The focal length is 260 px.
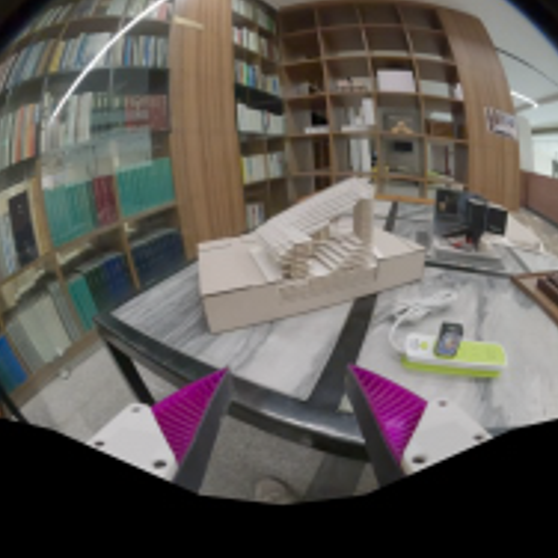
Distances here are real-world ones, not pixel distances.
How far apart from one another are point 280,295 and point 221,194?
1728 millimetres

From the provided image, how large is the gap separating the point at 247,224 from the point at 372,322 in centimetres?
209.3

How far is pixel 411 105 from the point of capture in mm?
2430

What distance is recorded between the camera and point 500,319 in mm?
421

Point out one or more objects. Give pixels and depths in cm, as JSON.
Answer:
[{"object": "pale tabletop", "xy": [307, 354], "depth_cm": 43.0}, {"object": "big wooden building model", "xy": [292, 250], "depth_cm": 48.3}]

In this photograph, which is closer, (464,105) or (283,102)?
(464,105)

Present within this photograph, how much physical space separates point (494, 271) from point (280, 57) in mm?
3463

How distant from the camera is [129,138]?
3.780 ft

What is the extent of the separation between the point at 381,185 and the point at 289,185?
3.781 feet

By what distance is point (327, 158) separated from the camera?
3635mm

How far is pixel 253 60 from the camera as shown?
2.10m

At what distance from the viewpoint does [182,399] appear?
0.386 ft

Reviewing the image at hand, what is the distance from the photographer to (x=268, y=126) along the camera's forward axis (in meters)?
2.48

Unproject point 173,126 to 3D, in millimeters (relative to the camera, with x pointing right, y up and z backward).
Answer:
(-723, 1031, -1435)

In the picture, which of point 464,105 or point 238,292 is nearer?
point 238,292

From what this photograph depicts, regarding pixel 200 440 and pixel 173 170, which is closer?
pixel 200 440

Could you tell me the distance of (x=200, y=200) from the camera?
1.82 metres

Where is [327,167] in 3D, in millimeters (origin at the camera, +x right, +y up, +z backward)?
(751, 1706, -3690)
